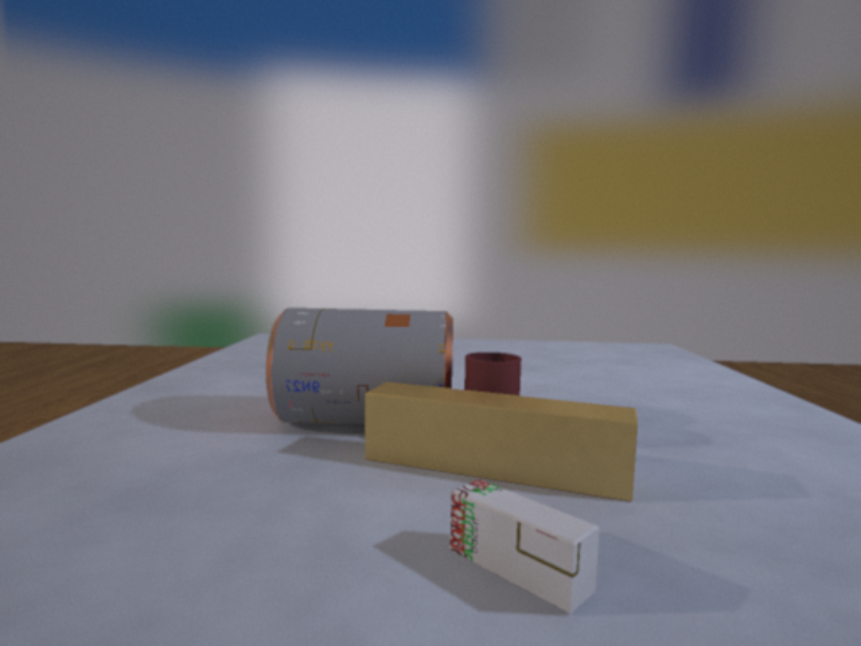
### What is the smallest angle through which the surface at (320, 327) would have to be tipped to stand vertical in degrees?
50

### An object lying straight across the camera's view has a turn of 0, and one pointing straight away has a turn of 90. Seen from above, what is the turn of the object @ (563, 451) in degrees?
19

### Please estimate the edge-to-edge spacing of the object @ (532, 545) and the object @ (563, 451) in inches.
2

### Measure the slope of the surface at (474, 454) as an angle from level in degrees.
90

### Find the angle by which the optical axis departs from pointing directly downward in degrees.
82

